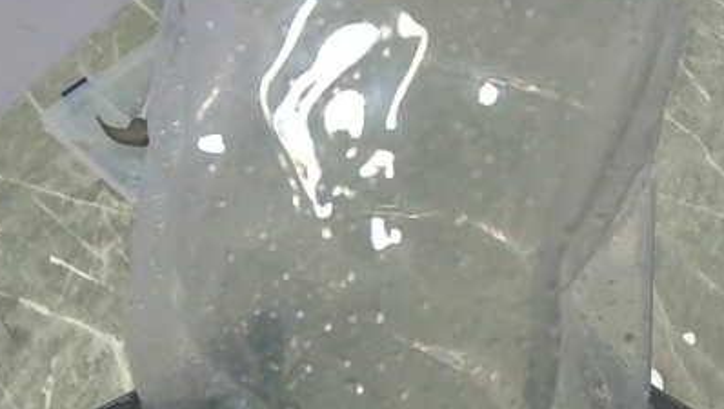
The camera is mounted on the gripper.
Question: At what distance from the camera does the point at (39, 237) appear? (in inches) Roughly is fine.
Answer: 26in

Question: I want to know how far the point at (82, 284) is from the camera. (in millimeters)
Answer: 638mm

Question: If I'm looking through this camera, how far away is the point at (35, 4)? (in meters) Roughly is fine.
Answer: 0.76m

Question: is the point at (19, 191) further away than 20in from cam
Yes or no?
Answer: yes

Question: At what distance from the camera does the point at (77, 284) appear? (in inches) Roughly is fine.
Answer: 25in

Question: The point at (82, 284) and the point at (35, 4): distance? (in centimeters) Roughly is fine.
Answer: 28cm

